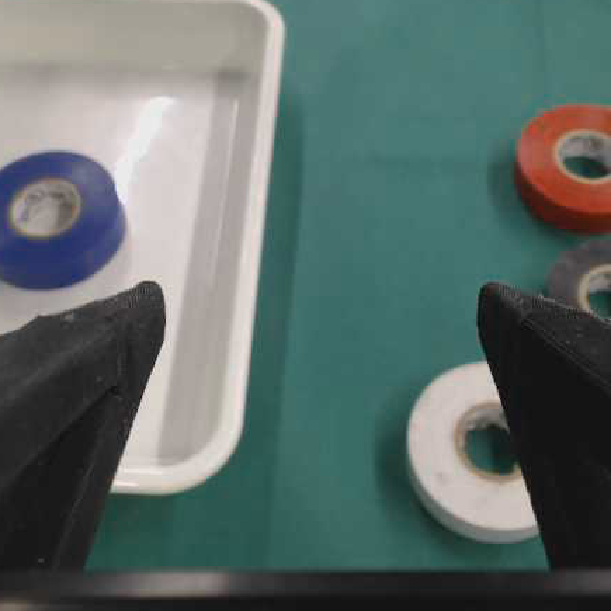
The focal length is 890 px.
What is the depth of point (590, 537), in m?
0.124
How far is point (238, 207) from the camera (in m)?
0.466
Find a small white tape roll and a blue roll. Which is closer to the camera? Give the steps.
Small white tape roll: at (479, 504), depth ≈ 37.2 cm
Blue roll: at (45, 218), depth ≈ 46.8 cm
Compare the depths: 37.2 < 46.8
Closer: small white tape roll
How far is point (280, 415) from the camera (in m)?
0.417
